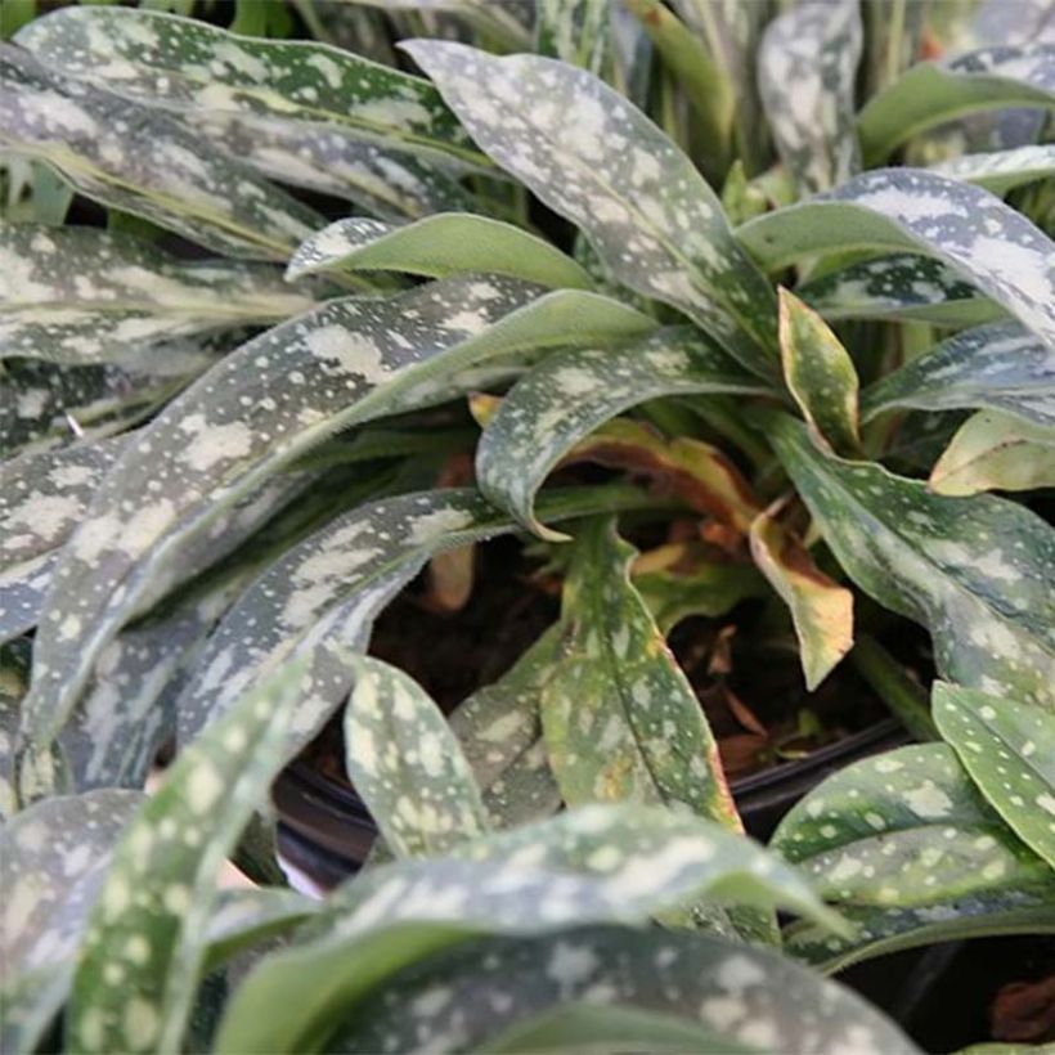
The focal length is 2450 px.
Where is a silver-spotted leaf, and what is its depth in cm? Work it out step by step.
Position in the image: (613, 185)
Edge pixels: (414, 41), (775, 335)
Size in pixels = √((775 - 414)² + (335 - 41)²) = 466 px
Physical size ≈ 11.5 cm
Depth = focal length × physical size / size in pixels = 2450 × 11.5 / 466 = 60.5 cm
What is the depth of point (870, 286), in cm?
62.7
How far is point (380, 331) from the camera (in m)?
0.58
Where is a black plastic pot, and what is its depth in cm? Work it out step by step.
Position in the image: (351, 831)
Edge pixels: (279, 831), (902, 739)
Size in pixels = √((902 - 279)² + (831 - 739)²) = 630 px
Physical size ≈ 16.7 cm
Depth = focal length × physical size / size in pixels = 2450 × 16.7 / 630 = 64.9 cm
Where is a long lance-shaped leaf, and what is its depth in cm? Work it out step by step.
Position in the image: (274, 431)
Edge pixels: (37, 642), (578, 292)
Size in pixels = √((578 - 37)² + (642 - 292)²) = 644 px
Physical size ≈ 15.0 cm
Depth = focal length × physical size / size in pixels = 2450 × 15.0 / 644 = 57.1 cm
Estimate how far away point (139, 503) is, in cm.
55.7
